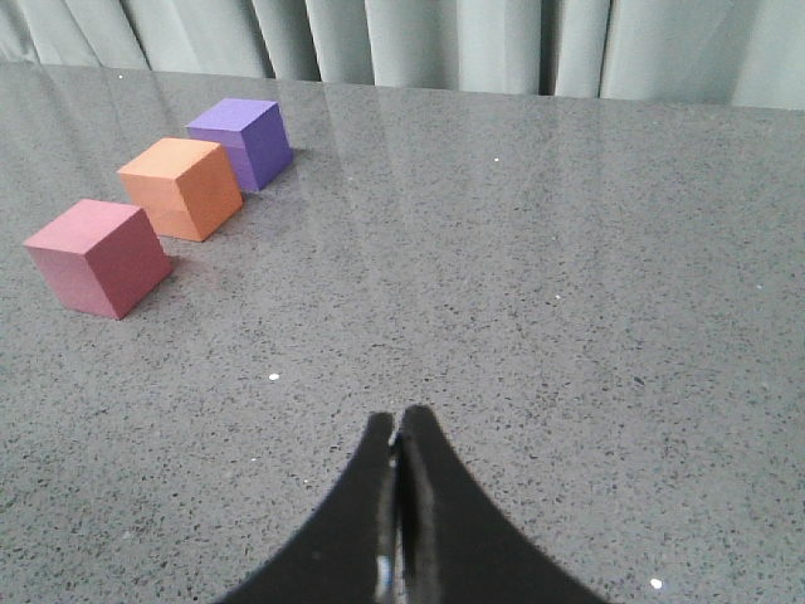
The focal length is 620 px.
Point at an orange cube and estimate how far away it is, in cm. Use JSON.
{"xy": [180, 179], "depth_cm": 48.0}
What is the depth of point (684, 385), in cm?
33.5
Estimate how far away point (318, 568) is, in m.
0.068
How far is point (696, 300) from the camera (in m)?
0.383
